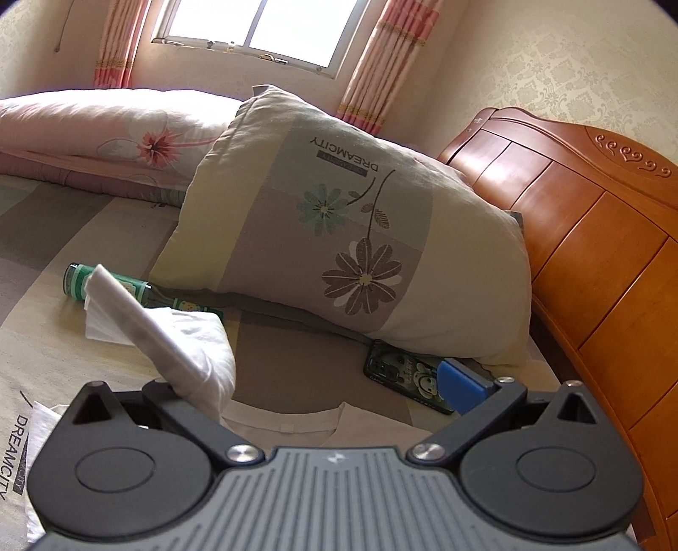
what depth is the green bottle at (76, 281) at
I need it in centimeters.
The camera is separated from the green bottle at (76, 281) by 31.9 cm.

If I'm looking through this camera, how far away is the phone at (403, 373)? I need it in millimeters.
The distance between the lens and the phone at (403, 373) is 457 mm.

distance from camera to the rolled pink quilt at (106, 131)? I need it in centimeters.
The depth of the rolled pink quilt at (106, 131) is 44.5 cm.

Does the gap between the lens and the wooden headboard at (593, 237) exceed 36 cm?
yes

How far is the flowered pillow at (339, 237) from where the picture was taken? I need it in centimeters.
The flowered pillow at (339, 237) sits 41.2 cm from the camera.

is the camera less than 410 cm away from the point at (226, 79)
yes

